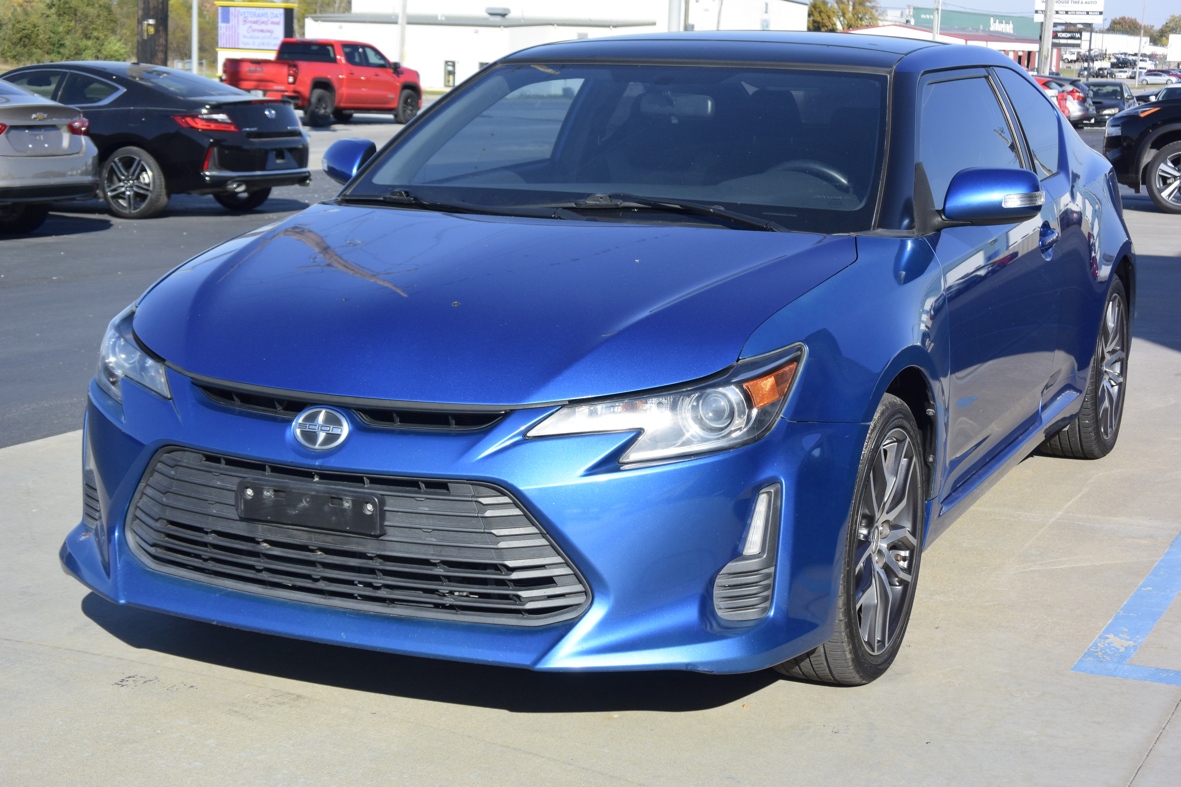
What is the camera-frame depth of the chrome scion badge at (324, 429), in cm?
357.6
